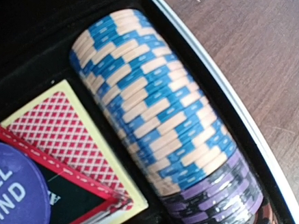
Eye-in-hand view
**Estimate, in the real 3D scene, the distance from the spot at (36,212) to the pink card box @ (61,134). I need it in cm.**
About 3.3 centimetres apart.

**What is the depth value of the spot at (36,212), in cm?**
The spot at (36,212) sits about 6.8 centimetres away.

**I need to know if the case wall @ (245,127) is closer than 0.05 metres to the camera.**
No.

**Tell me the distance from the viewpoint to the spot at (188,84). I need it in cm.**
8.3 centimetres, roughly.

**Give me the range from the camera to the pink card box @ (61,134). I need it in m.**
Its depth is about 0.088 metres.

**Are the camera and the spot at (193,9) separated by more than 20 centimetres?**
No.

